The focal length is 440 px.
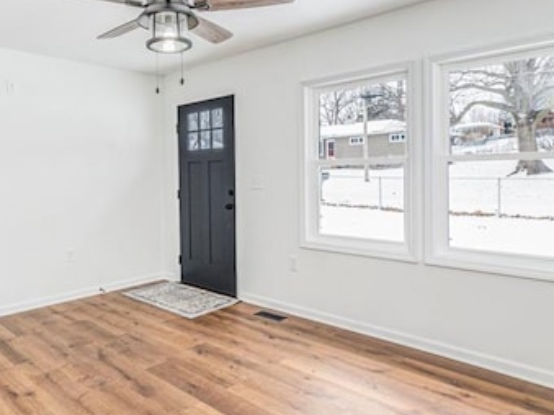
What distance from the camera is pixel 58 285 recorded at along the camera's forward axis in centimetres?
431

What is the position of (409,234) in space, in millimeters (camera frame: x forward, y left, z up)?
(3478, -953, -190)

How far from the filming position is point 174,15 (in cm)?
228

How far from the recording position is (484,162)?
125 inches

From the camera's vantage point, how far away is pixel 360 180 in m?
3.86

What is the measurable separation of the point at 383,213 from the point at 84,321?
8.95 feet

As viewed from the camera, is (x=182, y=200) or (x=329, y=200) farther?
(x=182, y=200)

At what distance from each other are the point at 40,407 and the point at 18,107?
2.81 m

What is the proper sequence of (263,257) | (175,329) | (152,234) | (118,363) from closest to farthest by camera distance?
(118,363), (175,329), (263,257), (152,234)

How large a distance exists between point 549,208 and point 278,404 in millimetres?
2048

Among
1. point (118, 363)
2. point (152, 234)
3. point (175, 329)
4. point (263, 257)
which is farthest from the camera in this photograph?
point (152, 234)

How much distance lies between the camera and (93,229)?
462 cm

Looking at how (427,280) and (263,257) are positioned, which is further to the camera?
(263,257)

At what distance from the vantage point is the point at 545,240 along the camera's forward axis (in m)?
3.04

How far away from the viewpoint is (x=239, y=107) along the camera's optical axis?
4423 mm

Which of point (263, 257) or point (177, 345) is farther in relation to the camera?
point (263, 257)

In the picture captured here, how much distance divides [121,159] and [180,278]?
1551mm

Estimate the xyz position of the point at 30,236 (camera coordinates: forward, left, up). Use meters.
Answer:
(4.07, 2.42, -0.28)

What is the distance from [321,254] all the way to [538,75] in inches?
79.5

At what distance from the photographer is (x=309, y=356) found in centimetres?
324

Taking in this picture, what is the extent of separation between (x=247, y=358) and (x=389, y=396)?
3.16ft

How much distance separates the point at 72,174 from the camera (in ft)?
14.4

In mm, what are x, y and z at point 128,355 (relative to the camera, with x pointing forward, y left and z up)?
(3131, 1081, -1054)
